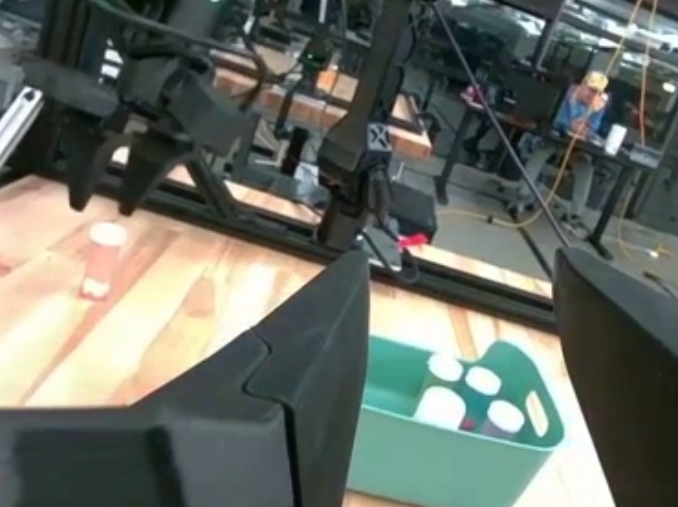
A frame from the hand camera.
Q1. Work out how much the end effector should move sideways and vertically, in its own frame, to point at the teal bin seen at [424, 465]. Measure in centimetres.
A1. 0.7 centimetres to the left and 25.0 centimetres down

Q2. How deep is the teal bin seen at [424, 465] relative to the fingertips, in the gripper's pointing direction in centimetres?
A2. 19.5 centimetres

